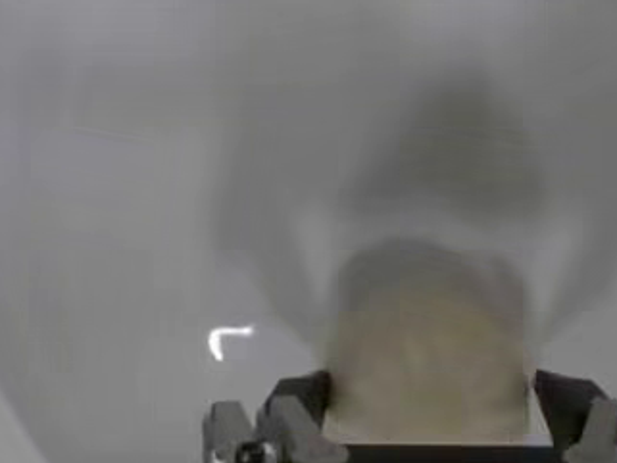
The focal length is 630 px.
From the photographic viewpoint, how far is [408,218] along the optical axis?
0.778 ft

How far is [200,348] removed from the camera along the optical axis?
0.25 m

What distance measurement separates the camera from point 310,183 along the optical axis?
9.40 inches

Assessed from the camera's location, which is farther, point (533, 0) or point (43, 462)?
point (43, 462)

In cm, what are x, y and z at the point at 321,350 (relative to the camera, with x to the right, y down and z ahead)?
(0.6, 4.9, 26.1)

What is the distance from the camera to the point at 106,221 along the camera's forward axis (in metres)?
0.25

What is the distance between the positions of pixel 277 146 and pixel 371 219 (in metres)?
0.04

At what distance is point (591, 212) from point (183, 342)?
0.17m

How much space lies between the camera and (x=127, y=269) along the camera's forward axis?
248 mm

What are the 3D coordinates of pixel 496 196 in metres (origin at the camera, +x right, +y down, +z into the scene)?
(0.072, -0.013, 0.234)

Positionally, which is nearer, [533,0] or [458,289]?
[533,0]

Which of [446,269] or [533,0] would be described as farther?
[446,269]

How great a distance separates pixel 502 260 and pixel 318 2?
0.12m

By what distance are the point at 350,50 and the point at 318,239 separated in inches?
2.79

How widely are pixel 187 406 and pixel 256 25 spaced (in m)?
0.14

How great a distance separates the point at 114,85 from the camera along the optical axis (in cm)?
23.9

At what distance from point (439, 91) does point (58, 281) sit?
6.23 inches

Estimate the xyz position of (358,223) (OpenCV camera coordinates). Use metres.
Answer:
(0.019, -0.003, 0.238)

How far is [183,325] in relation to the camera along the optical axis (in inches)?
9.80

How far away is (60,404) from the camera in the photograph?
25.2 centimetres

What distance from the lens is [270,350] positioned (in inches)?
9.97
